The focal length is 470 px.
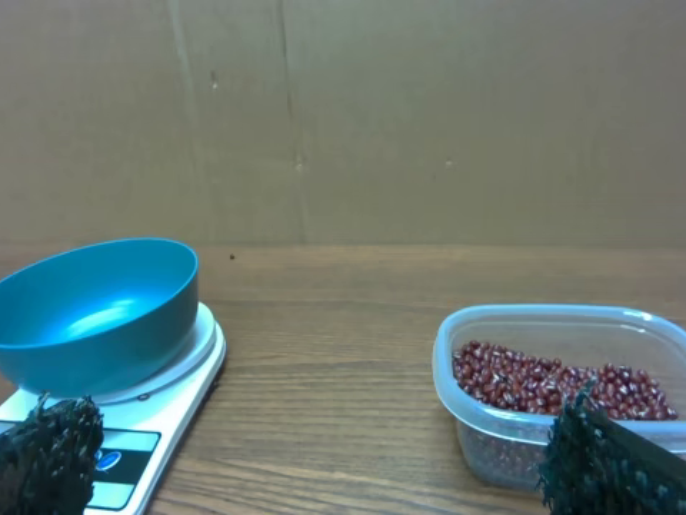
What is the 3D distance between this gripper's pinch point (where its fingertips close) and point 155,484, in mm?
258

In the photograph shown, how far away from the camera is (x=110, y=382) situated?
1.045ft

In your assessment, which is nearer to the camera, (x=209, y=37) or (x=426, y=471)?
(x=426, y=471)

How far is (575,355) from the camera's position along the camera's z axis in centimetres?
33.8

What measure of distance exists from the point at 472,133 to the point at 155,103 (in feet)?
1.343

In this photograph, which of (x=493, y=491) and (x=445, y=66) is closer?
(x=493, y=491)

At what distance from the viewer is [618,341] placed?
1.074ft

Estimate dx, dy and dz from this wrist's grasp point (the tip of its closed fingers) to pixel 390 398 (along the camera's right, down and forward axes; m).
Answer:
(0.041, 0.077, 0.272)

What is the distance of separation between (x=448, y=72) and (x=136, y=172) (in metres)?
0.442

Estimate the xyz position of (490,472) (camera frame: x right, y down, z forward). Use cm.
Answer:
(8.9, 13.0, 28.2)

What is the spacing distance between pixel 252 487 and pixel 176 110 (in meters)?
0.485

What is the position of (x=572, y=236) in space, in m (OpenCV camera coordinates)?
(0.287, -0.026, 0.588)

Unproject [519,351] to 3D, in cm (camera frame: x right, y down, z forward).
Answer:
(12.7, 6.8, 33.9)

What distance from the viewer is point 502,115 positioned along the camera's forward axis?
0.541 meters

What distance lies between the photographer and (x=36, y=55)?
0.602 metres

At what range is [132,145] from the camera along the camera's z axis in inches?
25.00

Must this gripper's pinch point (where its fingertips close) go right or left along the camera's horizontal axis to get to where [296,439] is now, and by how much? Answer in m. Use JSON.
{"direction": "left", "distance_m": 0.031}

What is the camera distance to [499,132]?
1.804 ft

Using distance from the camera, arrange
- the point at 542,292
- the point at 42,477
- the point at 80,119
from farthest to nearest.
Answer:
the point at 80,119 → the point at 542,292 → the point at 42,477

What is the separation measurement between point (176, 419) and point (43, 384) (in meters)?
0.091

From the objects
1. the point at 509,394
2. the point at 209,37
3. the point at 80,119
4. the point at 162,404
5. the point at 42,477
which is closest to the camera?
the point at 42,477

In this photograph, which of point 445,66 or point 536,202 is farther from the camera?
point 536,202

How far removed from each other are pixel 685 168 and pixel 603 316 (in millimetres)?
325

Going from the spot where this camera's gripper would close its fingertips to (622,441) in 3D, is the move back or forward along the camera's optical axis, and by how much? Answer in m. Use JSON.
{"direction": "back", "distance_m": 0.019}

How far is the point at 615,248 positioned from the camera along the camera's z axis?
58.3cm

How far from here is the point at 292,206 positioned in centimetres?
63.4

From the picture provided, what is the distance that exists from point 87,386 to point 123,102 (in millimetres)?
438
